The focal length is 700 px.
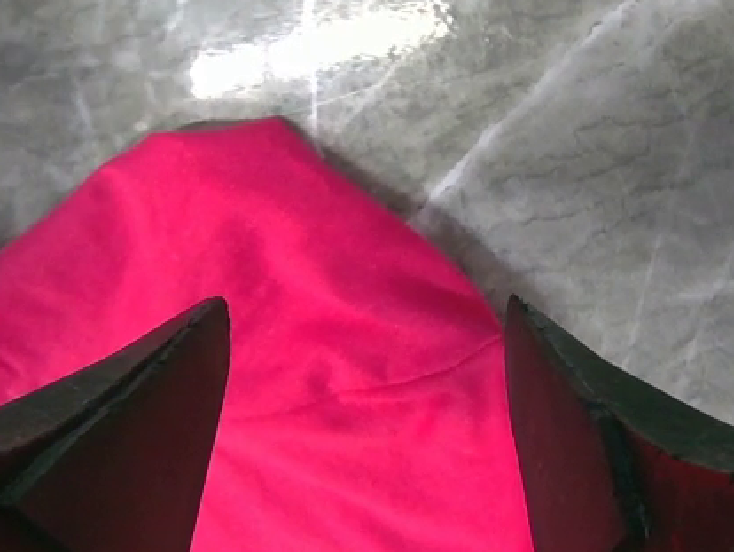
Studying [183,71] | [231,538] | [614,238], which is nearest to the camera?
[614,238]

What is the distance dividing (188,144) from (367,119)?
4.8 centimetres

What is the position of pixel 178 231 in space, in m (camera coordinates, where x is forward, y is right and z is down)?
(0.190, -0.051, -0.012)

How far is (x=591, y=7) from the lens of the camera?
0.498 ft

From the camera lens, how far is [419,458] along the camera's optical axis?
202 millimetres

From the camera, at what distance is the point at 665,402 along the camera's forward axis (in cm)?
9.0

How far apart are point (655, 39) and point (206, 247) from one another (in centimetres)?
12.3

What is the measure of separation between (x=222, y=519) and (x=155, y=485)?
0.152 m

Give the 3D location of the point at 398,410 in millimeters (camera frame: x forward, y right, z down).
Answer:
(194, 9, 37)

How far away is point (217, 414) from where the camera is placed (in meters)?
0.141

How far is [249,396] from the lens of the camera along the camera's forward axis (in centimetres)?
20.6

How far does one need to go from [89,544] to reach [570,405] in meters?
0.062

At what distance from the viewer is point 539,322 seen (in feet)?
0.410

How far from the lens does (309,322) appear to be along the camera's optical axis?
7.42 inches

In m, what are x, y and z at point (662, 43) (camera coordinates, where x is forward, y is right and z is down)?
(0.150, 0.066, -0.052)

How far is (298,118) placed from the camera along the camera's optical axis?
7.29 inches

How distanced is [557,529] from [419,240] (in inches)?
3.51

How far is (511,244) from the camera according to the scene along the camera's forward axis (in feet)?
0.588

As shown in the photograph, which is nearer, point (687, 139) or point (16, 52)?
point (687, 139)

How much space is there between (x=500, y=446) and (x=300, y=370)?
2.30 inches

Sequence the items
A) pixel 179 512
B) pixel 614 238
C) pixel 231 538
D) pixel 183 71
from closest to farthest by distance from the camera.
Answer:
pixel 179 512, pixel 614 238, pixel 183 71, pixel 231 538

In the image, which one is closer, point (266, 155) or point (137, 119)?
point (266, 155)

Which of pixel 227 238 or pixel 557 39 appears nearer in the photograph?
pixel 557 39
